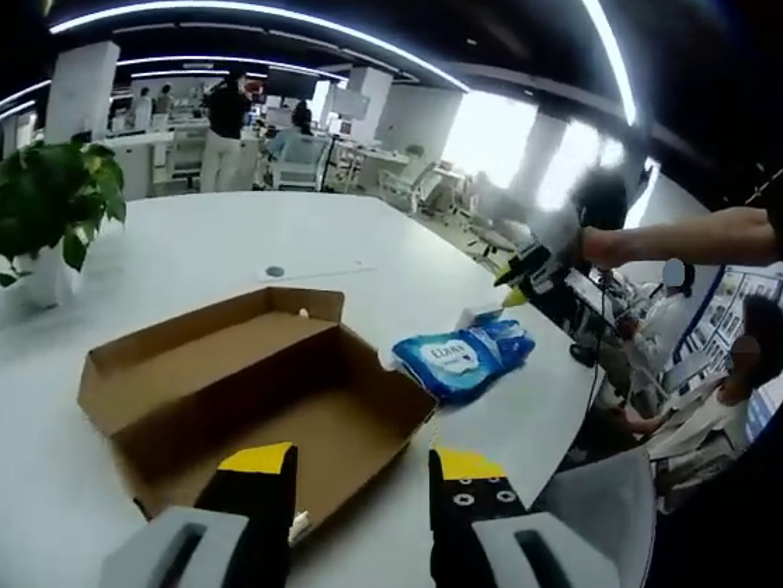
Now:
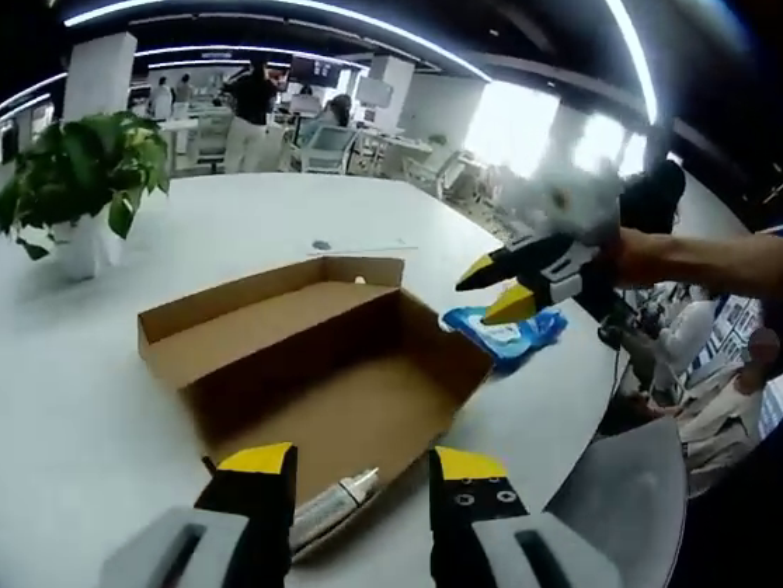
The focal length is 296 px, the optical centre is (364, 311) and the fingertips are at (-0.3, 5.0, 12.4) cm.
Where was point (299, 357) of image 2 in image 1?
[240, 394]
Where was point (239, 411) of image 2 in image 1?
[178, 451]
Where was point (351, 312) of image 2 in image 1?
[290, 348]
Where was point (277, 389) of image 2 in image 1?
[217, 428]
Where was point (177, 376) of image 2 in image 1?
[116, 419]
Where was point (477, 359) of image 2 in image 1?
[419, 397]
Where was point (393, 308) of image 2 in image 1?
[334, 343]
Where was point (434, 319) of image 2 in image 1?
[374, 356]
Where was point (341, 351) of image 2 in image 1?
[284, 387]
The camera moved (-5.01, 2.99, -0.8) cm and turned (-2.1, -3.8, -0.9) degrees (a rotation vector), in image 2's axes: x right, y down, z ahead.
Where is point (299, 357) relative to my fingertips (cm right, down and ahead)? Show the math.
Same point in image 1: (240, 394)
Lens distortion: too large to triangulate
Depth ≈ 29.7 cm
Right of the camera = (x - centre x) · depth / focal length = (299 - 364) · 29.7 / 296 = -6.5 cm
Down from the camera = (y - centre y) · depth / focal length = (357 - 311) · 29.7 / 296 = 4.6 cm
Offset = (right, down, depth) - fingertips = (-6.5, 4.6, 29.7) - (-0.3, 5.0, 12.4) = (-6.2, -0.4, 17.3) cm
Between the fingers? no
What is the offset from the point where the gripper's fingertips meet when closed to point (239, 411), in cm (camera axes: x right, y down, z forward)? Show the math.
Same point in image 1: (178, 451)
Lens distortion: too large to triangulate
Depth ≈ 26.6 cm
Right of the camera ≈ -12.5 cm
Down from the camera ≈ 10.0 cm
Offset = (right, down, depth) - fingertips = (-12.5, 10.0, 26.6) - (-0.3, 5.0, 12.4) = (-12.2, 5.0, 14.2) cm
Between the fingers? no
